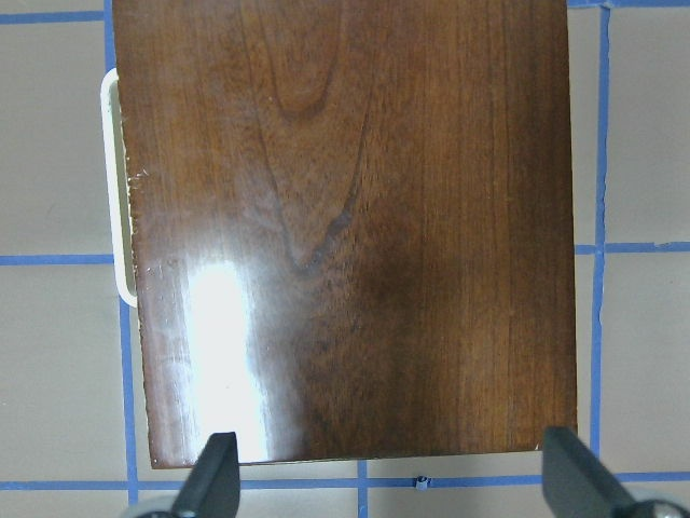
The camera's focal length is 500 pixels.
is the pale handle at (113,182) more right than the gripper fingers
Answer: No
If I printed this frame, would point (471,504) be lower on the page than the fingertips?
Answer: Yes.
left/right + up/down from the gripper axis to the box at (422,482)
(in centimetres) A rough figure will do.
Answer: It's 6 cm to the right and 21 cm down.
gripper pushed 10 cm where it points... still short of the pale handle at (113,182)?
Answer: Yes
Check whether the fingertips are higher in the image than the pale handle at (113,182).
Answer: No.
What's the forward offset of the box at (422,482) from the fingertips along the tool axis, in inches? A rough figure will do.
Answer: About 13 in.
